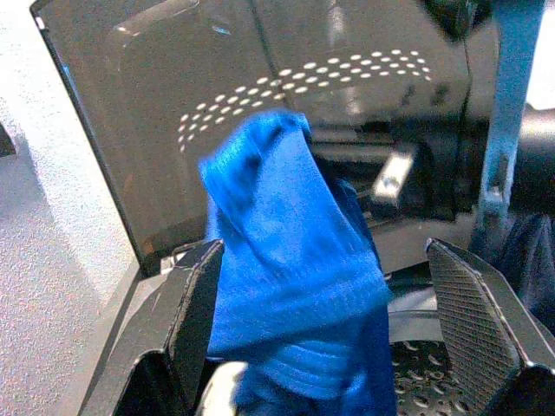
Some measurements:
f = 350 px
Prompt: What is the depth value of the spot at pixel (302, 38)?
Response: 0.337 meters

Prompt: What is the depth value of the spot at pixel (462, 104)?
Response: 0.131 meters

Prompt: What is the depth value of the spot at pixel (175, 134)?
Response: 0.349 meters

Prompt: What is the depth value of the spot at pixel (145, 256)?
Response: 0.384 meters

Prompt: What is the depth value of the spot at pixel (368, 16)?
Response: 0.340 meters

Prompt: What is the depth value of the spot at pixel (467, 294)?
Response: 0.086 meters

